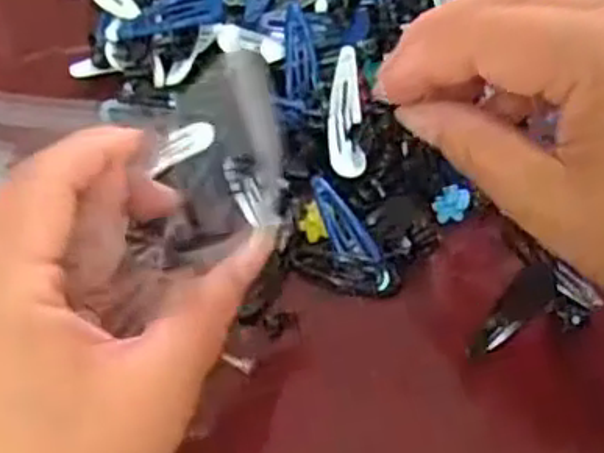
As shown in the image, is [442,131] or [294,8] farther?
[294,8]

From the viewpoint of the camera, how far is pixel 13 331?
0.244 meters

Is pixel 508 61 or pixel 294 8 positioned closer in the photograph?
pixel 508 61

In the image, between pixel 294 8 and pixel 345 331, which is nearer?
pixel 294 8

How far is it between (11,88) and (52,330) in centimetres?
16.9

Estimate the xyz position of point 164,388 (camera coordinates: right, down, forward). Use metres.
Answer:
(-0.038, 0.045, 0.261)

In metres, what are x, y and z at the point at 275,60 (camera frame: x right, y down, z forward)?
(-0.010, -0.063, 0.355)

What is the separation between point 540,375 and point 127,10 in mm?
229

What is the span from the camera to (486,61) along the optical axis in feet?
0.814

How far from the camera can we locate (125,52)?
1.212 ft

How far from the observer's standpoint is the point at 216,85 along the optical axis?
357 mm

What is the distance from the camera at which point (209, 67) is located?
35.9 centimetres

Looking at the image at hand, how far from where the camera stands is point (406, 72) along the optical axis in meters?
0.269

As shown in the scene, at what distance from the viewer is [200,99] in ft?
1.174

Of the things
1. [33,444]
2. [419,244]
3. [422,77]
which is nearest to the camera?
[33,444]

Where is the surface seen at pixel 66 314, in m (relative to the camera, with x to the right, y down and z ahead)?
(-0.063, 0.024, 0.252)

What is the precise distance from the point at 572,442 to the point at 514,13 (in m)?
0.222

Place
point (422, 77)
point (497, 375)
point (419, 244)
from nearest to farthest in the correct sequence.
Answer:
point (422, 77) < point (419, 244) < point (497, 375)

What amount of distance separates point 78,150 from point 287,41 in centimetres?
11.4

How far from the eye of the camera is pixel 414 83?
26.8 centimetres

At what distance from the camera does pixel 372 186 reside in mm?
346

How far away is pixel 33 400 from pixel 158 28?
0.170 m

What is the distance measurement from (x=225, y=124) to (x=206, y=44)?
0.101 feet
